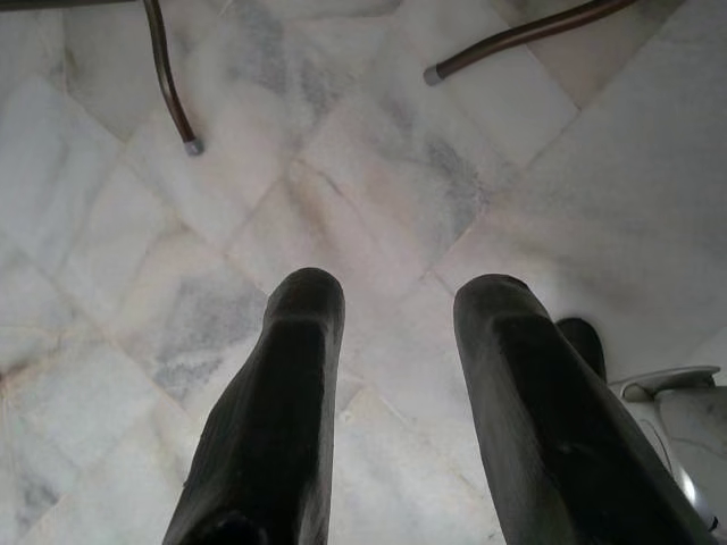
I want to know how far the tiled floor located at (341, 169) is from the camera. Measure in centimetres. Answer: That's 65 centimetres.
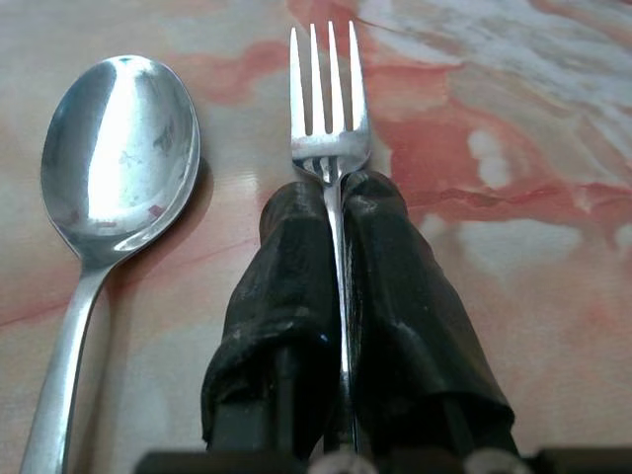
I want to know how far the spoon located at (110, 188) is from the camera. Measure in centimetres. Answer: That's 10 centimetres.
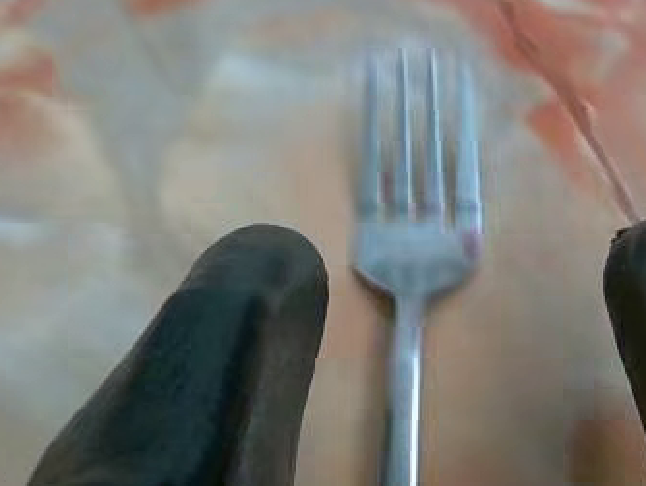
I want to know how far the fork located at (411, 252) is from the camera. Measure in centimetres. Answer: That's 13 centimetres.
